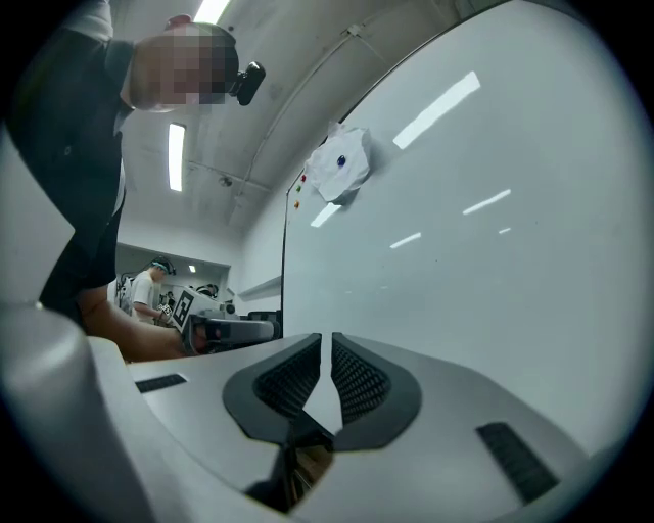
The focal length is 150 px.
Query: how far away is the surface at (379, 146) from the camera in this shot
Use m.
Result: Roughly 0.280 m.
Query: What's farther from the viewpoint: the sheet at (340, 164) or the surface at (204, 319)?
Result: The sheet at (340, 164).
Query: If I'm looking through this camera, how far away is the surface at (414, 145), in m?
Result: Roughly 0.214 m.
